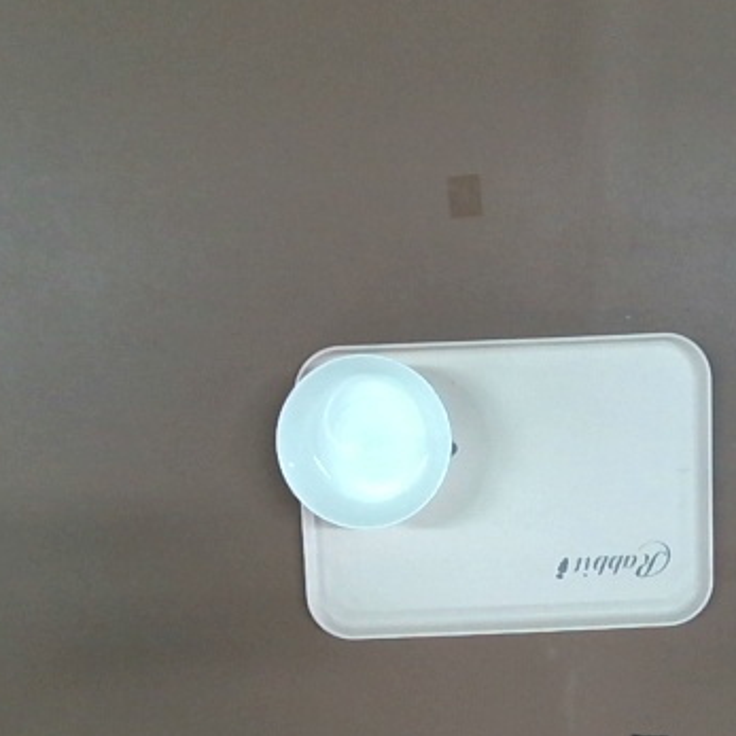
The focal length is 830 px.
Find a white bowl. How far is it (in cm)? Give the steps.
Location: (361, 435)
Edge pixels: (276, 441), (450, 441)
Size in the image = 450 - 276 = 174 px
Actual size ≈ 11.9 cm
Distance from the camera = focal length * actual size / size in the image = 830 * 11.9 / 174 = 56.8 cm
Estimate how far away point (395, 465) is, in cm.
59.7
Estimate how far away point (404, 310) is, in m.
0.604
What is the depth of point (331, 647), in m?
0.628
